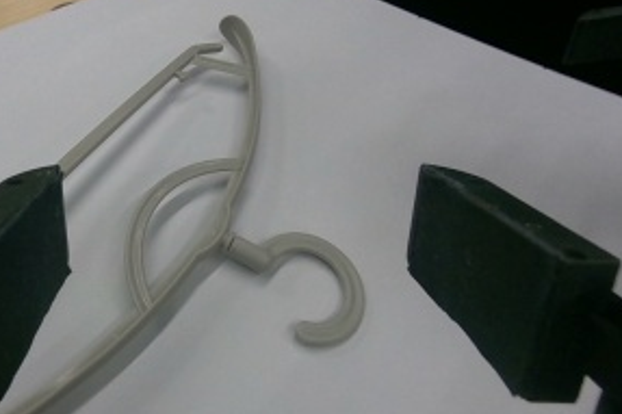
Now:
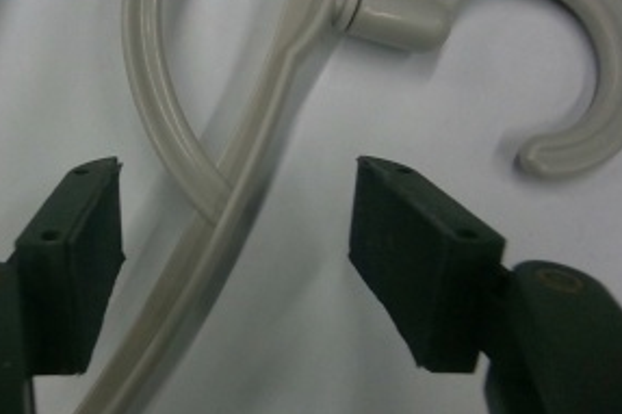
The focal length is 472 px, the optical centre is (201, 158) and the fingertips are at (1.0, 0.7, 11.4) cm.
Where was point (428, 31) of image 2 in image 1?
[263, 261]
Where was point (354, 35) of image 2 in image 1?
[231, 257]
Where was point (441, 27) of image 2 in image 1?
[268, 261]
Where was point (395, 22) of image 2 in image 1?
[248, 254]
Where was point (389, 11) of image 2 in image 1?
[246, 248]
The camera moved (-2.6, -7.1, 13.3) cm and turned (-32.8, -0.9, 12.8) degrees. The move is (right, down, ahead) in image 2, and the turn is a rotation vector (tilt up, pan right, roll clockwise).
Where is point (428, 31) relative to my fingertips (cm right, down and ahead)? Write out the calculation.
Match in image 1: (263, 261)
Lens distortion: small
Corrected for the turn = (263, 261) rotated by (32.8, 0.9, -12.8) degrees = (265, -35)
Shift in x = 265 − 428 = -163 px
Pixels from centre = 265 − 201 = 64 px
Depth = (focal length × move right − pixels from centre × move ahead) / shift = (472 × (-2.6) − 64 × 13.3) / (-163) = (-1227.2 − 851.2) / (-163) = -2078.4 / (-163) = 12.8 cm
Right of the camera = (x − centre x) × depth / focal length = (428 − 201) × 12.8 / 472 = 6.2 cm
Down from the camera = (y − centre y) × depth / focal length = (31 − 158) × 12.8 / 472 = -3.4 cm
Offset = (right, down, depth) − fingertips = (6.2, -3.4, 12.8) − (1.0, 0.7, 11.4) = (5.2, -4.1, 1.4) cm
Between the fingers? no
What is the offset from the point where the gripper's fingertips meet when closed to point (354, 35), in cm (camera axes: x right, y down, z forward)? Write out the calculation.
Match in image 1: (231, 257)
Lens distortion: small
Corrected for the turn = (231, 257) rotated by (32.8, 0.9, -12.8) degrees = (231, -31)
Shift in x = 231 − 354 = -123 px
Pixels from centre = 231 − 201 = 30 px
Depth = (focal length × move right − pixels from centre × move ahead) / shift = (472 × (-2.6) − 30 × 13.3) / (-123) = (-1227.2 − 399) / (-123) = -1626.2 / (-123) = 13.2 cm
Right of the camera = (x − centre x) × depth / focal length = (354 − 201) × 13.2 / 472 = 4.3 cm
Down from the camera = (y − centre y) × depth / focal length = (35 − 158) × 13.2 / 472 = -3.4 cm
Offset = (right, down, depth) − fingertips = (4.3, -3.4, 13.2) − (1.0, 0.7, 11.4) = (3.3, -4.1, 1.8) cm
Between the fingers? no
